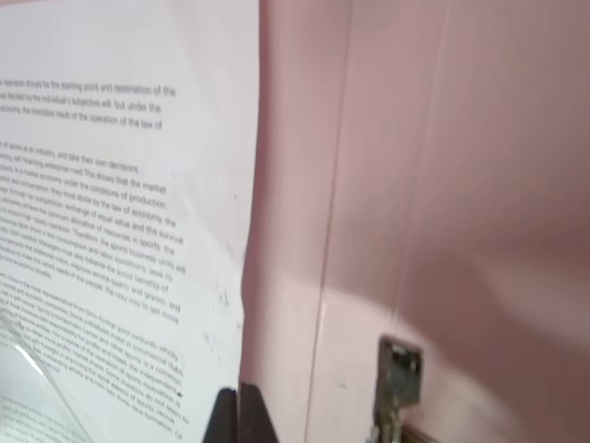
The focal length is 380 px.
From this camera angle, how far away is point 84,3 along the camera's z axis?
11.6cm

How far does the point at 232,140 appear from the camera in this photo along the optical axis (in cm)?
11.6

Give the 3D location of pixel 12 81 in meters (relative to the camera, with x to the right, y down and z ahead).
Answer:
(-0.121, -0.056, 0.144)

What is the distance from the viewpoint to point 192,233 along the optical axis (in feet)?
0.435

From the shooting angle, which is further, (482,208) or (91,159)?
(91,159)

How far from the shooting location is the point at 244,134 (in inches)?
4.49

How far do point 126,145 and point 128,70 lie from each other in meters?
0.025

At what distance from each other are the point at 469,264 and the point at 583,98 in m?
0.036

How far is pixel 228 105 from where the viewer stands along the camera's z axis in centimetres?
11.2

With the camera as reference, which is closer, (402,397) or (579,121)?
(579,121)

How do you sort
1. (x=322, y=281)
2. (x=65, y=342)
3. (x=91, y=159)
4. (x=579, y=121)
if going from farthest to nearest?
(x=65, y=342)
(x=91, y=159)
(x=322, y=281)
(x=579, y=121)

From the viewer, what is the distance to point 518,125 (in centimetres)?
7.8

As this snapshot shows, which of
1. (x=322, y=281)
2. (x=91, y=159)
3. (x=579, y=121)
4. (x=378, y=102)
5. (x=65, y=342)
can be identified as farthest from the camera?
(x=65, y=342)

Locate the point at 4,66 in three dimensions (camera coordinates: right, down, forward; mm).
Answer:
(-125, -62, 143)

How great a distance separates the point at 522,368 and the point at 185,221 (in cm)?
9.9

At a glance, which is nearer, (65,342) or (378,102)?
(378,102)

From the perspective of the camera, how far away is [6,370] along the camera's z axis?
0.212 metres

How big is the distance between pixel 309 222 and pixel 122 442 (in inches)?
6.05

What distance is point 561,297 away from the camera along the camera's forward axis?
0.082m

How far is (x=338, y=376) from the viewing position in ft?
0.416

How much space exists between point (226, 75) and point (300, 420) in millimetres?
112

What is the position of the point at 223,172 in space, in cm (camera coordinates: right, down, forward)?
(-2.4, -1.5, 12.1)

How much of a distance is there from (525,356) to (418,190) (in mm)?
37
